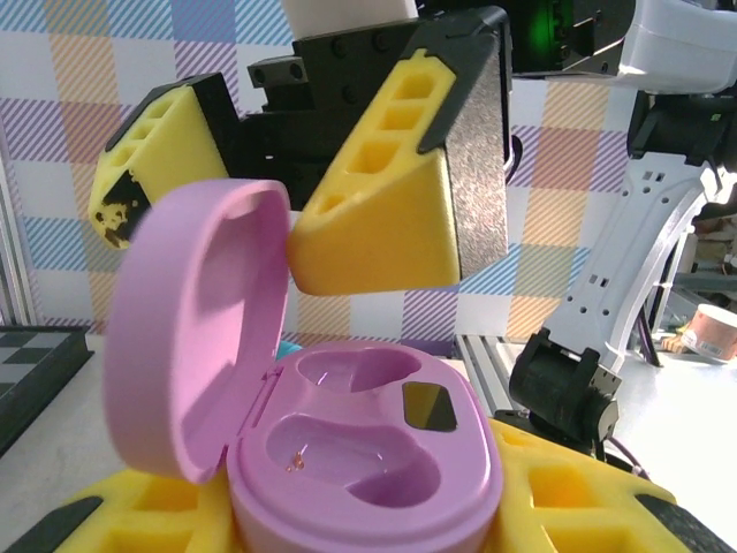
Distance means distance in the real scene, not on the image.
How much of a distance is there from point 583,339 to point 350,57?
0.338 metres

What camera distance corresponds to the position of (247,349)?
0.094m

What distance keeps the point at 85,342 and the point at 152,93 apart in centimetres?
61.7

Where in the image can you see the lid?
(190, 334)

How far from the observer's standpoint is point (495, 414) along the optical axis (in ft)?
1.797

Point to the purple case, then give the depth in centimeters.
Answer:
(358, 462), 6.7 centimeters

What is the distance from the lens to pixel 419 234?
9.6 cm

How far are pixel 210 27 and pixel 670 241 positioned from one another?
61.8 cm

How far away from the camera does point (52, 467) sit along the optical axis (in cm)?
44.0

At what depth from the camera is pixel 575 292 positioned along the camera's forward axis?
410 mm

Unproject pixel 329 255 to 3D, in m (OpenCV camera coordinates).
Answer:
(-0.007, -0.005, 0.095)

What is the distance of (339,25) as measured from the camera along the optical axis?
0.147 metres

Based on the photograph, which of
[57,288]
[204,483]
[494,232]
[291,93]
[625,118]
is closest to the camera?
[204,483]

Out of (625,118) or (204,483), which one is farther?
(625,118)

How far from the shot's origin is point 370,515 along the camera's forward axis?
0.052 metres

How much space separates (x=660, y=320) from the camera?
2.473ft

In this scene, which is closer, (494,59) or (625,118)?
(494,59)

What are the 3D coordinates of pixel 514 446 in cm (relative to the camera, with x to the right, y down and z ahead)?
(2.4, 2.7, 7.2)

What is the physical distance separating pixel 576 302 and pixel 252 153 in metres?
0.329
